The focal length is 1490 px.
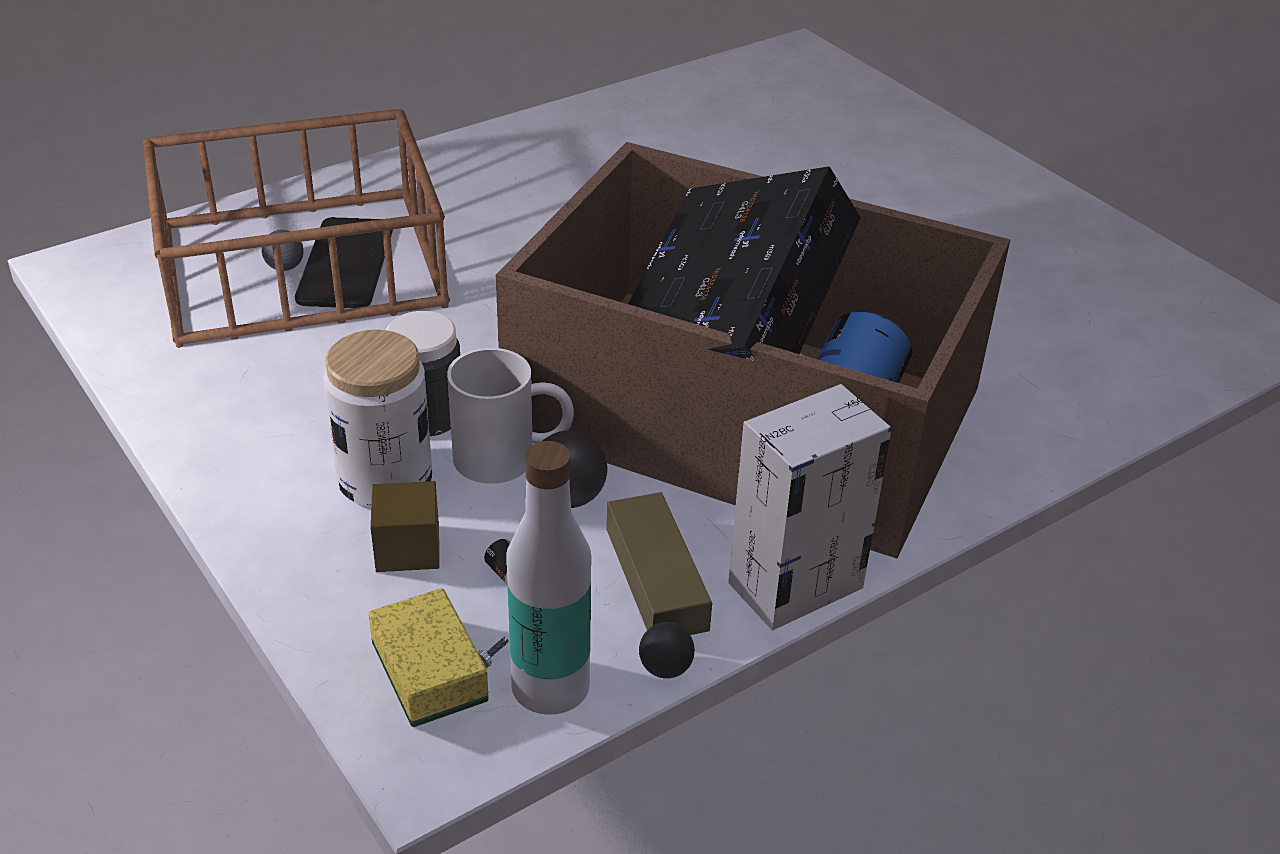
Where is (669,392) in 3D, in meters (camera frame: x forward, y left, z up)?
(1.259, -0.025, 0.029)

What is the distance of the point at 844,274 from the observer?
4.647ft

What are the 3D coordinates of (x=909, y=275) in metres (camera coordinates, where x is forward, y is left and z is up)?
(1.386, -0.250, 0.141)

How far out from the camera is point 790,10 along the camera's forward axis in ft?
12.426

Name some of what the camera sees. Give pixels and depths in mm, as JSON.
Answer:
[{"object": "block", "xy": [405, 526], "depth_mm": 1198}, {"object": "mug", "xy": [496, 420], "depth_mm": 1271}]

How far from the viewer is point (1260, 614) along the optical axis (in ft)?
7.227

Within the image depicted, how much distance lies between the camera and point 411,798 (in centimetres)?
105.8

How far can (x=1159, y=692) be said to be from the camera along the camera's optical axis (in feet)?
6.828

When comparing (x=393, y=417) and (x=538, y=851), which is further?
(x=538, y=851)

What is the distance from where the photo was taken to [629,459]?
1327 mm

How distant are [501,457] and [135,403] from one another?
0.363m

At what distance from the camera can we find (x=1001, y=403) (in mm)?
1425

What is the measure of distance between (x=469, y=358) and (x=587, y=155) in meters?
0.538

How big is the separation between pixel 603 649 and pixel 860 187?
0.773 m

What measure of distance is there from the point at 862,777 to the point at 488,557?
2.999 feet

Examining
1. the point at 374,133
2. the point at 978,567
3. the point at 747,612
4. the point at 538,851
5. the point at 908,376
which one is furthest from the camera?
the point at 374,133

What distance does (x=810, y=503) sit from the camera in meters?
1.118

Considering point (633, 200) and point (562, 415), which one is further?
point (633, 200)
